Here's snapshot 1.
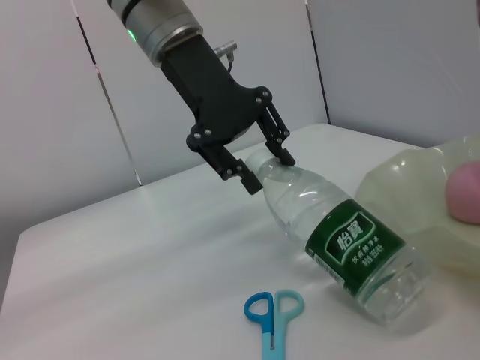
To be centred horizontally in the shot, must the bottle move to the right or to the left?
left
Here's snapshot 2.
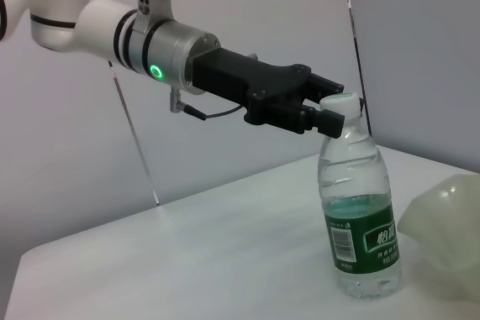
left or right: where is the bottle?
right
